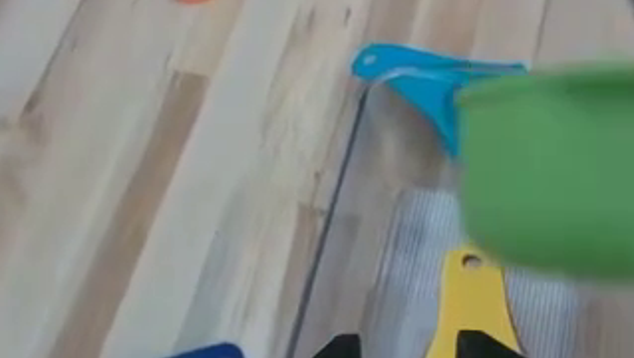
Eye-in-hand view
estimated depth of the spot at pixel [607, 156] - 12.0 centimetres
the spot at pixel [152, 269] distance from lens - 42.0 centimetres
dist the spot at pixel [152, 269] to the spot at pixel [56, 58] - 20.0 centimetres
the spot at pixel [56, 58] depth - 51.5 centimetres
